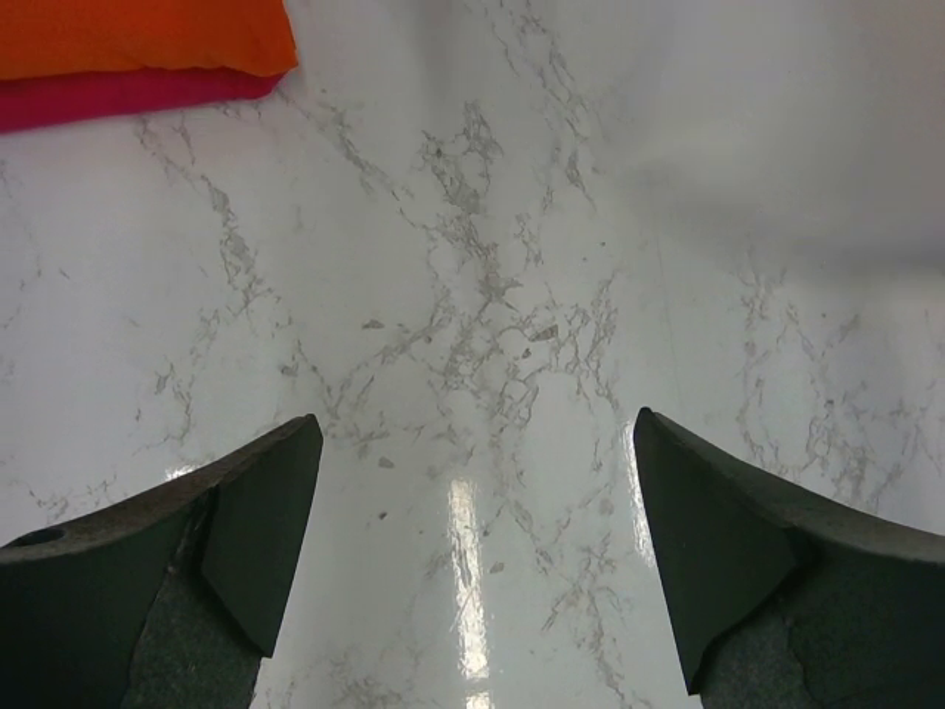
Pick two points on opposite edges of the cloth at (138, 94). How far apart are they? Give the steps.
Actual size ≈ 2.3 cm
Endpoints: (136, 71), (141, 111)
Apparent size = √((141 − 136)² + (111 − 71)²) = 40 px
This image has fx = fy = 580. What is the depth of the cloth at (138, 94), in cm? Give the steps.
Distance = focal length × actual size ÷ apparent size = 580 × 2.3 ÷ 40 = 33.4 cm
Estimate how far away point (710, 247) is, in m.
0.49
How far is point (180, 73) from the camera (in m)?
0.34
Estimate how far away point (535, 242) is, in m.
0.44
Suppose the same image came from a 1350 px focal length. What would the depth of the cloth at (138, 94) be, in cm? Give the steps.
Distance = focal length × actual size ÷ apparent size = 1350 × 2.3 ÷ 40 = 77.6 cm
